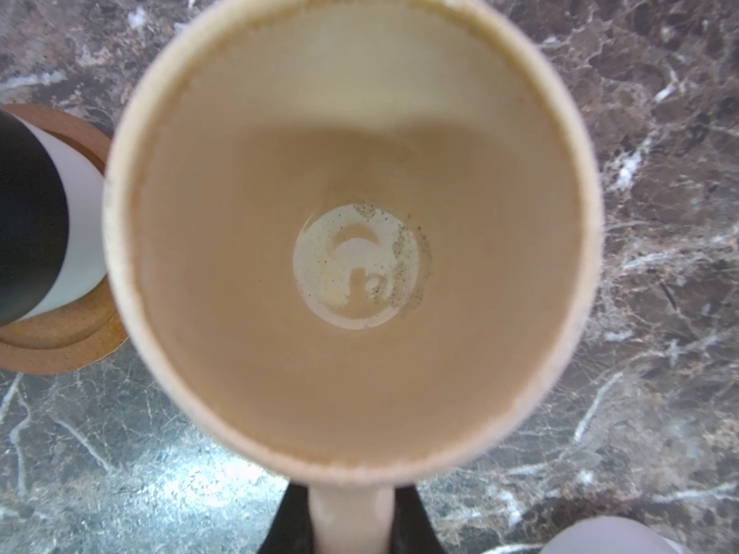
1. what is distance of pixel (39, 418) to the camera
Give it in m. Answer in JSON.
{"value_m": 0.140}
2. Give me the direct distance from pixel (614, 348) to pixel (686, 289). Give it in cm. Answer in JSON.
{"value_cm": 4.7}
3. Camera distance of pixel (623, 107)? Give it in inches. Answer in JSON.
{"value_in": 6.4}
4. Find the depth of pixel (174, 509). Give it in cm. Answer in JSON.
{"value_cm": 15.0}
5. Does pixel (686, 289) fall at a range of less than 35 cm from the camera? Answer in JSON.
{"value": true}
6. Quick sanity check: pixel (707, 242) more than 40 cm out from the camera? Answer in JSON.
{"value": false}
